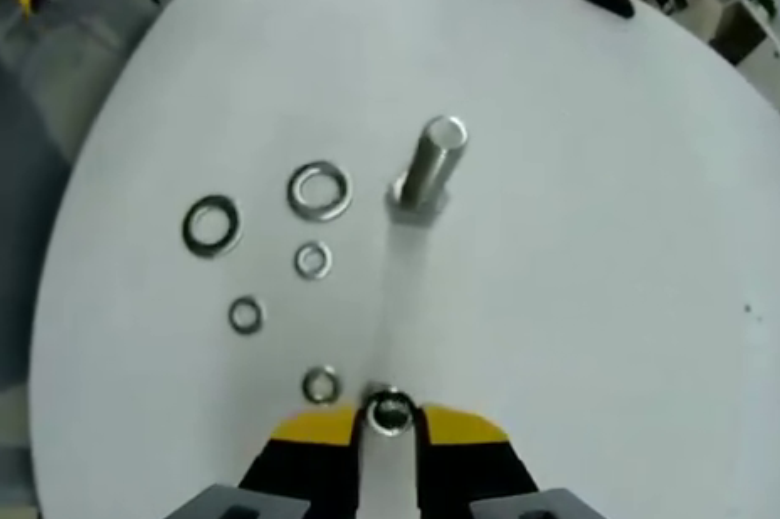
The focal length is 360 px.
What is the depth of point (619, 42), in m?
0.271
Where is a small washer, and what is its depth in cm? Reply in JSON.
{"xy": [321, 212], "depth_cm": 18.4}
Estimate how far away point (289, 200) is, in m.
0.185
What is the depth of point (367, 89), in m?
0.211
